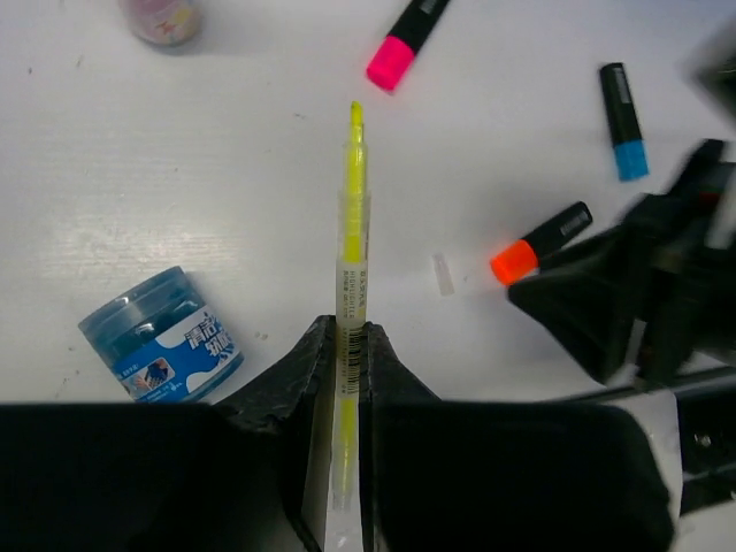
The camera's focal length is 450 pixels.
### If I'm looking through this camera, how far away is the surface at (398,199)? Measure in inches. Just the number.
13.7

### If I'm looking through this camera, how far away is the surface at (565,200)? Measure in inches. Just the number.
15.5

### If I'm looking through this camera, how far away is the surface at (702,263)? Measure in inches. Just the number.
6.4

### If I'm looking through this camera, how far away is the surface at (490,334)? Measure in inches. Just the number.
14.5

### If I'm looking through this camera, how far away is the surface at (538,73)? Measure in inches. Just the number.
15.3

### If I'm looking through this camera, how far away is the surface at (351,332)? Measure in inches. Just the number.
5.2

